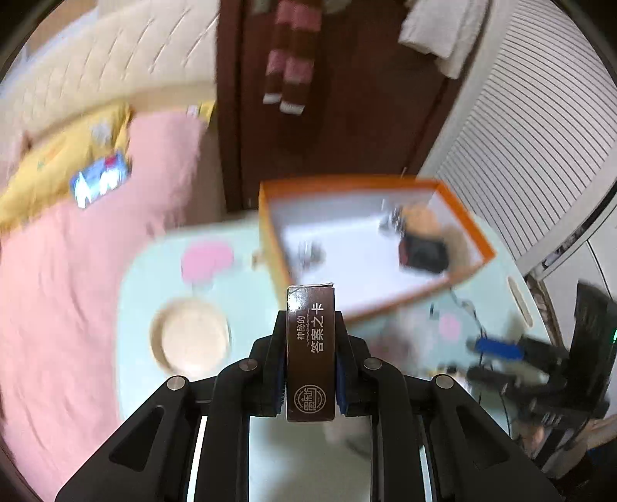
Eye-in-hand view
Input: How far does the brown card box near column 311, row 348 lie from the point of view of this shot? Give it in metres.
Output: 0.083 metres.
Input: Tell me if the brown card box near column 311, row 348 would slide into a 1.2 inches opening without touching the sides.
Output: Yep.
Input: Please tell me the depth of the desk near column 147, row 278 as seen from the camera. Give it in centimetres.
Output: 21.0 centimetres.
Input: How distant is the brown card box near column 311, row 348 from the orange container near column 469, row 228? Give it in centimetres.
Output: 27.1 centimetres.
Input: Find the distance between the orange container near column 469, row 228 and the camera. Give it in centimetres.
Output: 24.6 centimetres.
